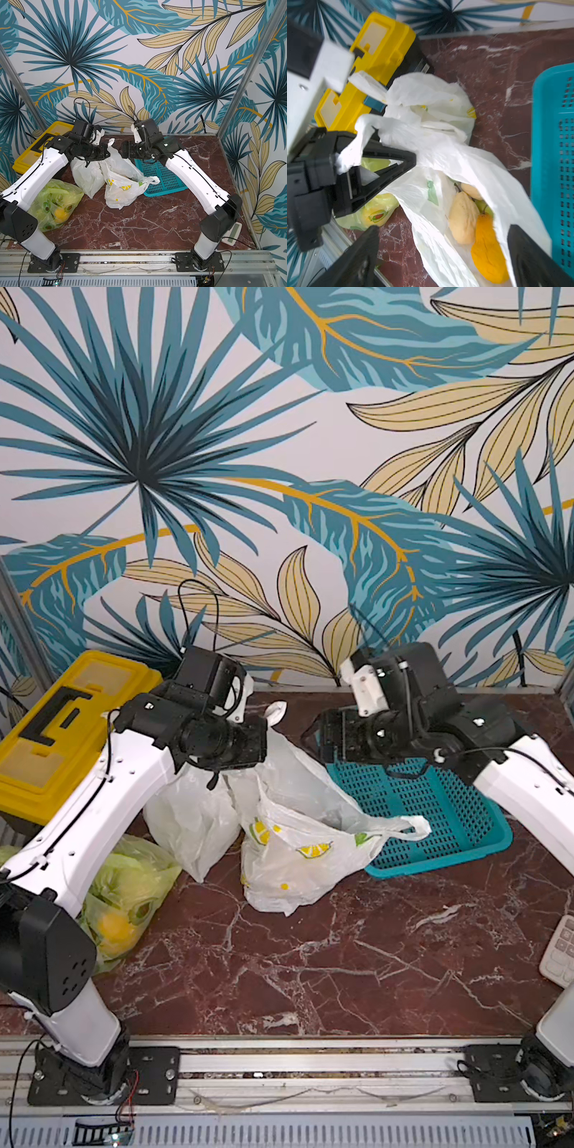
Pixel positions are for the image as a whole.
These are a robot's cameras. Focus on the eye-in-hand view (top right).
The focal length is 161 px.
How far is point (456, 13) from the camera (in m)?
0.480
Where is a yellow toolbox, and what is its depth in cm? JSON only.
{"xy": [376, 62], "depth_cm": 39.0}
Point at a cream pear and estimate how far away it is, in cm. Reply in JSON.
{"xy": [462, 221], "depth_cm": 25.3}
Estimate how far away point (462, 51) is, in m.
0.497
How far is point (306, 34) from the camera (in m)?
0.109
